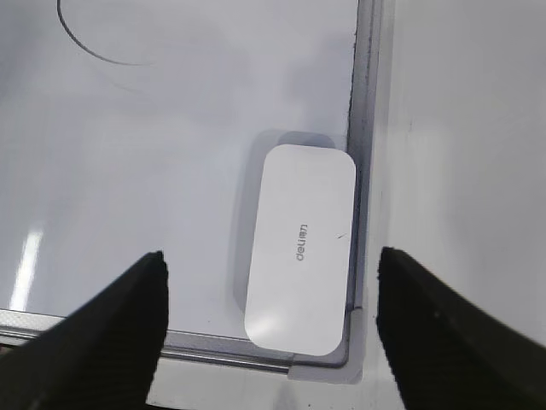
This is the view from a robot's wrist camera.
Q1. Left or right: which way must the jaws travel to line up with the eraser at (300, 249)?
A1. Right.

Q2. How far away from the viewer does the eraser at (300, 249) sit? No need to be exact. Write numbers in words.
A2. Ten inches.

